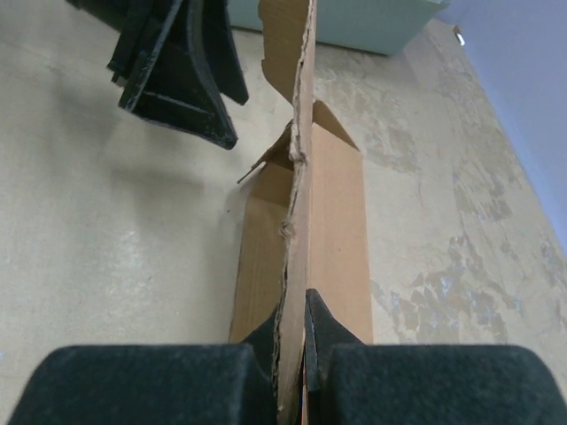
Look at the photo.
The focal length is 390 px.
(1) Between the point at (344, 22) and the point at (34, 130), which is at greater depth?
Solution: the point at (344, 22)
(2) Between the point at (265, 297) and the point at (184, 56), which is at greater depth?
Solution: the point at (265, 297)
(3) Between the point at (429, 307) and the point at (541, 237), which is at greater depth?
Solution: the point at (541, 237)
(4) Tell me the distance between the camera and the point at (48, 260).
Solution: about 10.3 in
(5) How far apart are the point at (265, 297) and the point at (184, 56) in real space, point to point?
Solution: about 7.1 in
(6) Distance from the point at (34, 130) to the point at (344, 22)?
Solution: about 14.4 in
